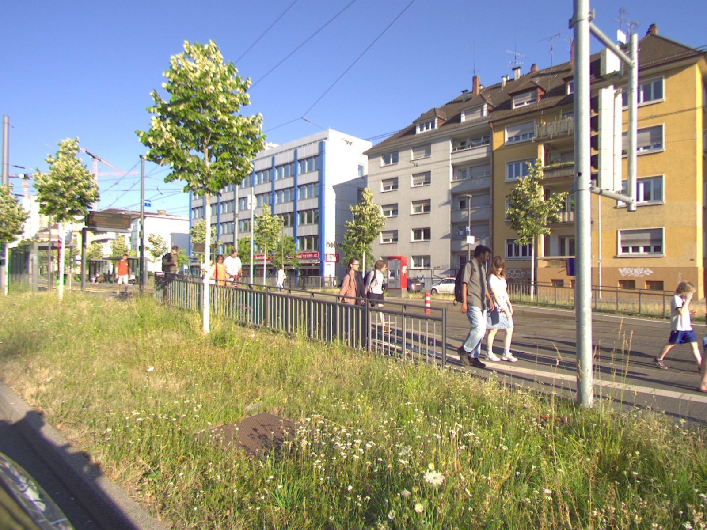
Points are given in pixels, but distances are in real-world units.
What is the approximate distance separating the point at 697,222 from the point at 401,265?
65.4 ft

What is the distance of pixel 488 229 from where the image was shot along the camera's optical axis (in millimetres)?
40487

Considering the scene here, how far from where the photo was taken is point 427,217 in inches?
1721

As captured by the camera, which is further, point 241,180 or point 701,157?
point 701,157

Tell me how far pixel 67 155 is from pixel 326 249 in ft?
133

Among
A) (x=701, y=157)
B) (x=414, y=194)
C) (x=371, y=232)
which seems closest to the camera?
(x=371, y=232)

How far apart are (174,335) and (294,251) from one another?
43476 mm

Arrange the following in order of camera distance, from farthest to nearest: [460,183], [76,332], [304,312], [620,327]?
[460,183], [620,327], [76,332], [304,312]

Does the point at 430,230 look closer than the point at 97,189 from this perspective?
No

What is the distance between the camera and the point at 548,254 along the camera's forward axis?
35295 millimetres

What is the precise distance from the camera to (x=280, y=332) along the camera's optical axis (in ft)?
26.4

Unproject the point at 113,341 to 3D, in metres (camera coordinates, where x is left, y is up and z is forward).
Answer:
(4.47, -1.38, 8.44)

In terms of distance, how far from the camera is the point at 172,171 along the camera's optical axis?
771 centimetres

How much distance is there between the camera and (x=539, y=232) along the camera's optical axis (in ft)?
60.9

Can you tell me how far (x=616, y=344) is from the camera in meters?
8.73

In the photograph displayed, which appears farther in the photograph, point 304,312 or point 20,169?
point 20,169

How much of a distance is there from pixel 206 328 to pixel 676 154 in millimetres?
31150

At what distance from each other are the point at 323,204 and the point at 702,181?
37955mm

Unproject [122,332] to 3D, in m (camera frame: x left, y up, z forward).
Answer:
(4.55, -1.30, 8.90)

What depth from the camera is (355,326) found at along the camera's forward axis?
721cm

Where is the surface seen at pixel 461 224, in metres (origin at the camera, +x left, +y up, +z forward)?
(-10.46, 3.80, 42.40)

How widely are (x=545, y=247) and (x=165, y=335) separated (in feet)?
109

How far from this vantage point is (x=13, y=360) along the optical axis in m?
6.87
